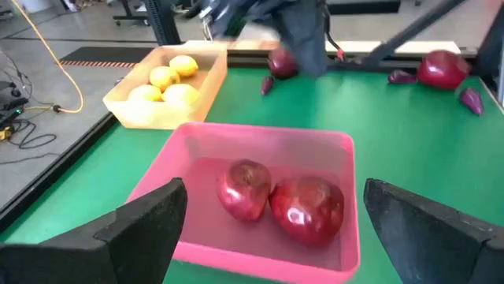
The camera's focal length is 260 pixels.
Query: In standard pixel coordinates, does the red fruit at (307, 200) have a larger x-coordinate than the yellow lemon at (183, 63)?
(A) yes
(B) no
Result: (A)
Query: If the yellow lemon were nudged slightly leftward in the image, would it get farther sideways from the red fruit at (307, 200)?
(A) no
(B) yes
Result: (B)
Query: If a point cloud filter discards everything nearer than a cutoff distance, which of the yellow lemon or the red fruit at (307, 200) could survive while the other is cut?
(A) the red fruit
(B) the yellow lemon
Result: (B)
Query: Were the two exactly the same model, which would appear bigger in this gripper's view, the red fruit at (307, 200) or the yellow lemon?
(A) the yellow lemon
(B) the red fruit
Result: (B)
